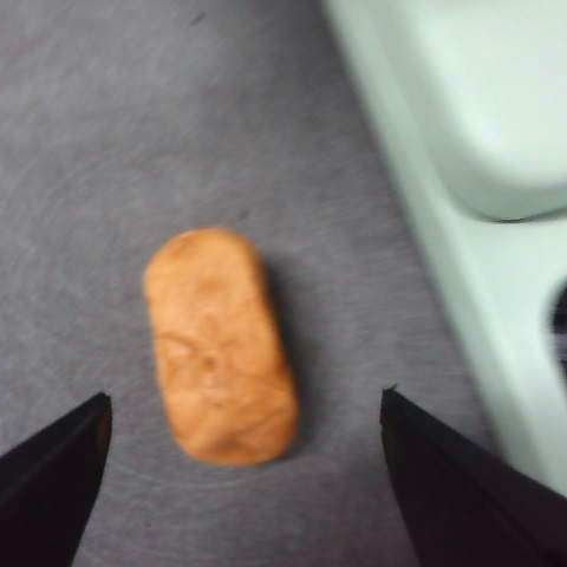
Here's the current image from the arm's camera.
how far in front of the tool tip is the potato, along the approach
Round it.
Around 0.07 m.
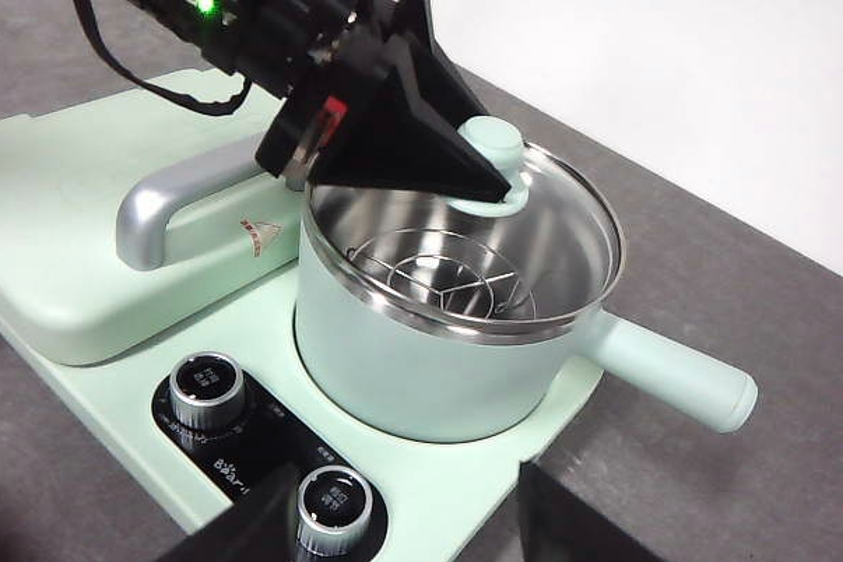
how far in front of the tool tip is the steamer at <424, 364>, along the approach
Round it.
Around 0.15 m.
